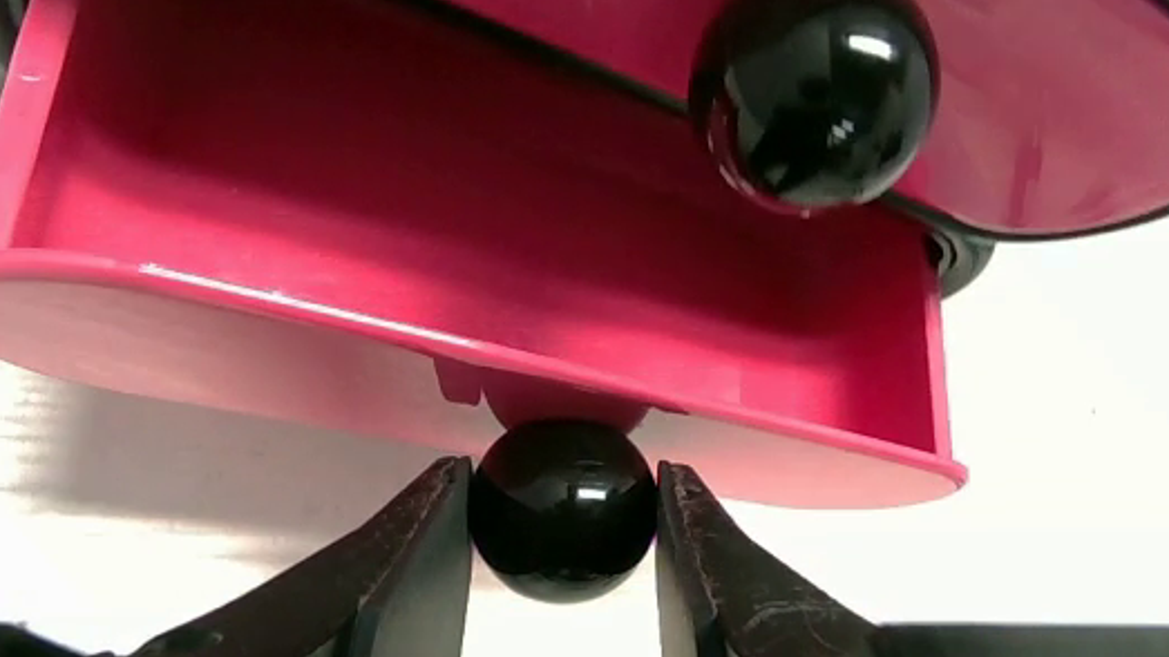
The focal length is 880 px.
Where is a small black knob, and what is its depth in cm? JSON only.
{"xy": [814, 83], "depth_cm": 10.1}
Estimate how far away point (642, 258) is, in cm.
19.1
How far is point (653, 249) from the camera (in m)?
0.19
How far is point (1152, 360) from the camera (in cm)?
46.2
